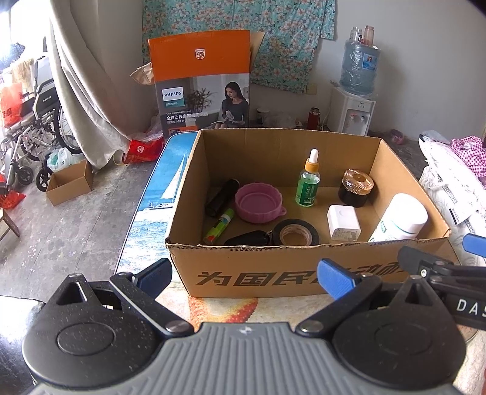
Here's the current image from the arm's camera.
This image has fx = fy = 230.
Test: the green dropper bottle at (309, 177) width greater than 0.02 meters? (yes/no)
Yes
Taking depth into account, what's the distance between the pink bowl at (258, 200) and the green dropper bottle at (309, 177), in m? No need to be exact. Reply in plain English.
Straight-line distance, the pink bowl at (258, 200) to the green dropper bottle at (309, 177): 0.09 meters.
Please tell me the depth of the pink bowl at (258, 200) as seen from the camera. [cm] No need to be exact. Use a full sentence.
The estimated depth of the pink bowl at (258, 200) from the camera is 37 centimeters.
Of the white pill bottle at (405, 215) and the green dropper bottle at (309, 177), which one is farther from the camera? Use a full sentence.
Of the two, the green dropper bottle at (309, 177) and the white pill bottle at (405, 215), the farther is the green dropper bottle.
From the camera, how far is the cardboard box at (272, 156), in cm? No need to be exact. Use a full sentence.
From the viewpoint of this photo, the cardboard box at (272, 156) is 37 centimeters away.
